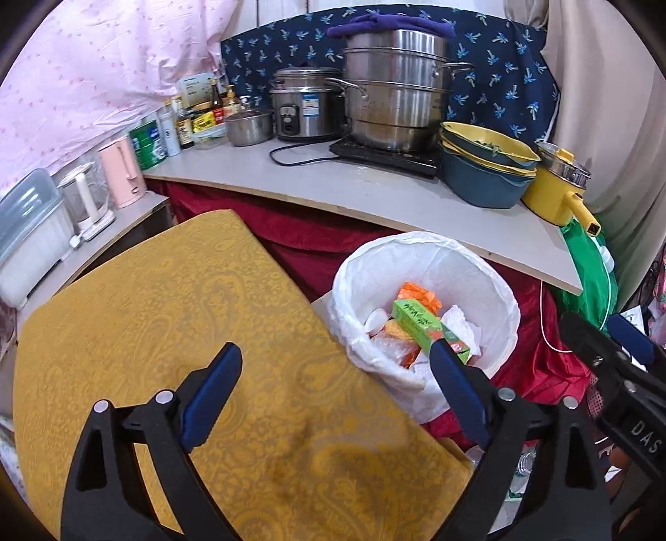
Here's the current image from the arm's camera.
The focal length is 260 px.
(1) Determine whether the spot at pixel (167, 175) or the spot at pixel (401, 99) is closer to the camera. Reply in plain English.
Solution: It's the spot at pixel (401, 99).
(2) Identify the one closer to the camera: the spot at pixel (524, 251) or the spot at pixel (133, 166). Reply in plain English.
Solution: The spot at pixel (524, 251), it seems.
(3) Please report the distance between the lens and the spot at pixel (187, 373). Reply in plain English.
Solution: About 255 mm.
